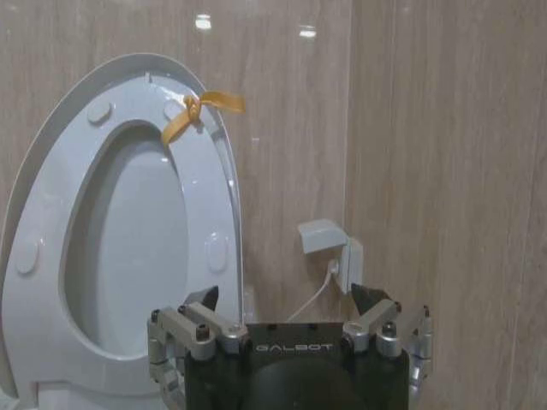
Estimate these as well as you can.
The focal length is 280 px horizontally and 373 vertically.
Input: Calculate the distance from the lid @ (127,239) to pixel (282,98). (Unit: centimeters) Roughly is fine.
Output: They're about 47 cm apart.
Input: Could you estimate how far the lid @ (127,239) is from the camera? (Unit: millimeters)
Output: The depth is 507 mm.
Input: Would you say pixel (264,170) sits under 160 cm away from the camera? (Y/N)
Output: Y
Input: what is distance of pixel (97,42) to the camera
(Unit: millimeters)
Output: Looks like 742 mm.
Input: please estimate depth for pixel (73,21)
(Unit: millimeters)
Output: The depth is 735 mm.
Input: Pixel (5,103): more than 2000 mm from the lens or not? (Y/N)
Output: N
